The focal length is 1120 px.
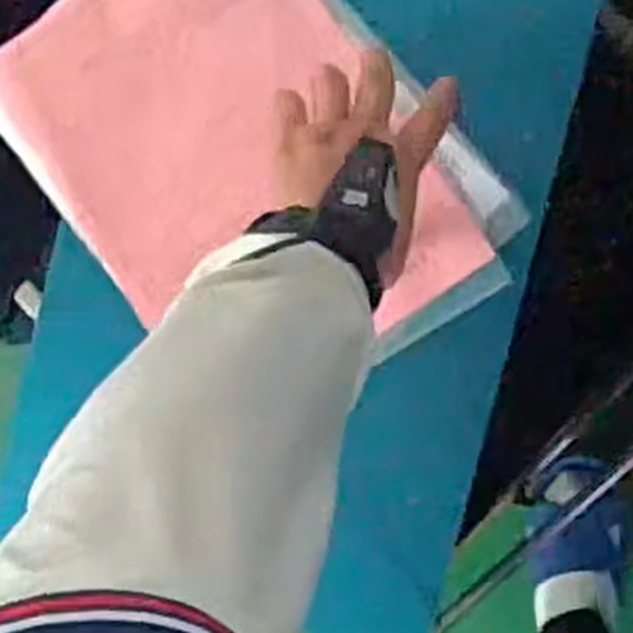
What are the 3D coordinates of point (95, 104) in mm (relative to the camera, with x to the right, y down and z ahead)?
(-143, -137, 721)

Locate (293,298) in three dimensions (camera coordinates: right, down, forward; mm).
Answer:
(-9, -7, 460)

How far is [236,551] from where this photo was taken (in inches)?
12.68

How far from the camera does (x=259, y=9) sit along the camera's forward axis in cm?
70.4

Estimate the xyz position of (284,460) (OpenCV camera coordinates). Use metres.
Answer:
(-0.011, 0.048, 0.374)

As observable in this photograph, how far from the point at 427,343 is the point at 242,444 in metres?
0.354

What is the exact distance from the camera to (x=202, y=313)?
1.405 feet

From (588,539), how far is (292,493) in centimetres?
57.8

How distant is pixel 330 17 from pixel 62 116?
0.184 metres

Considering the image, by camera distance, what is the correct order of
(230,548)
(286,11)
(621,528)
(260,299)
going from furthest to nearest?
(621,528) → (286,11) → (260,299) → (230,548)

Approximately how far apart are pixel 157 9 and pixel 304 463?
0.420 meters

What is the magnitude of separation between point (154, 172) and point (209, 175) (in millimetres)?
36

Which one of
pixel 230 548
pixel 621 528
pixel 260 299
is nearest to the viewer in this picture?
pixel 230 548

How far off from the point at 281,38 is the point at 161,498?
17.50 inches

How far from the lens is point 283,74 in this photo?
2.316 ft

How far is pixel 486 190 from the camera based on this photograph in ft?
2.242

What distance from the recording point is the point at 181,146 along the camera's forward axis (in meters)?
0.720

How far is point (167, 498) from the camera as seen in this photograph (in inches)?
12.74

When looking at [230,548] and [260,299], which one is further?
[260,299]

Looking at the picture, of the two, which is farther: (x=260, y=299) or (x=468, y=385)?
(x=468, y=385)

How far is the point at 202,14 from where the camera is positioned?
70.9 centimetres

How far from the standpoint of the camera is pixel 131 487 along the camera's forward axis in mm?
326

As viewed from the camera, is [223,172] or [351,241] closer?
[351,241]
